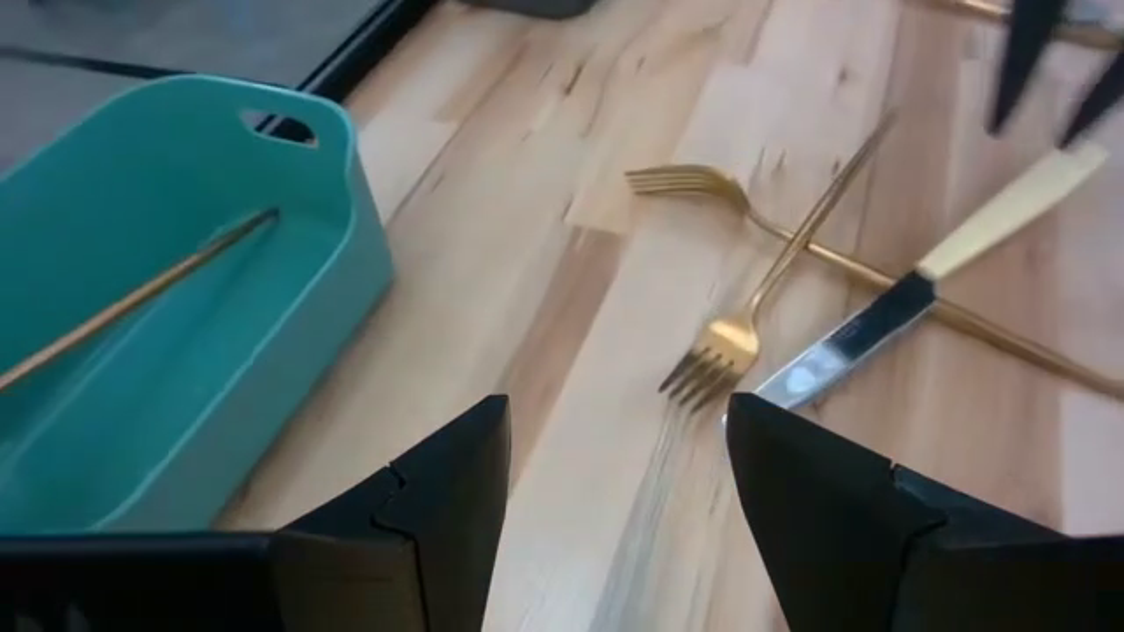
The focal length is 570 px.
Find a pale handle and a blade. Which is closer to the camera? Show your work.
Pale handle: at (1063, 169), depth ~ 25.6 cm
Blade: at (845, 348), depth ~ 21.5 cm
Comparison: 21.5 < 25.6
Closer to the camera: blade
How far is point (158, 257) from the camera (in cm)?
28.9
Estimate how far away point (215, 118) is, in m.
0.27
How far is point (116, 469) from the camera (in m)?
0.24
